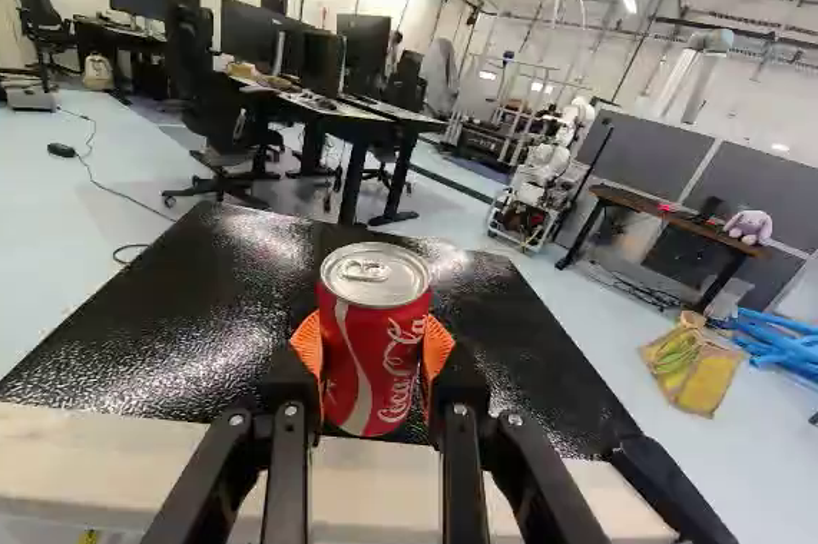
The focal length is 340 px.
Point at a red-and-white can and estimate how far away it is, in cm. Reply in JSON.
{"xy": [374, 284], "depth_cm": 17.3}
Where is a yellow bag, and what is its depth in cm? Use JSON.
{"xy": [692, 367], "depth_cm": 156.9}
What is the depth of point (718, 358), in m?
1.521
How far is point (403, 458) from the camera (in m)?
0.222
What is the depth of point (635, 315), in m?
2.318
